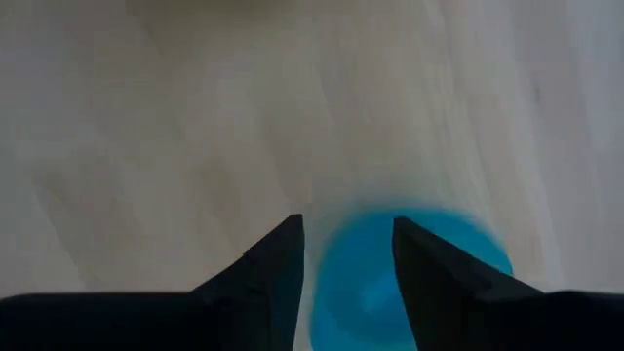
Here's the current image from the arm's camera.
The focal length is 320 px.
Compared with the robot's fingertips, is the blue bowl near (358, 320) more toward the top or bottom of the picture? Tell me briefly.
The blue bowl near (358, 320) is closer to the bottom edge than the robot's fingertips.
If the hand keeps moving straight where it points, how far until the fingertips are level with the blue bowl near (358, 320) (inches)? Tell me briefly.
Roughly 2.9 inches.
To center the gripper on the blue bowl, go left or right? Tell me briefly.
Right, no doubt.
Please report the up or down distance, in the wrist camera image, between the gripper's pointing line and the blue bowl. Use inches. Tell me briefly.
Offset is 4.5 inches down.
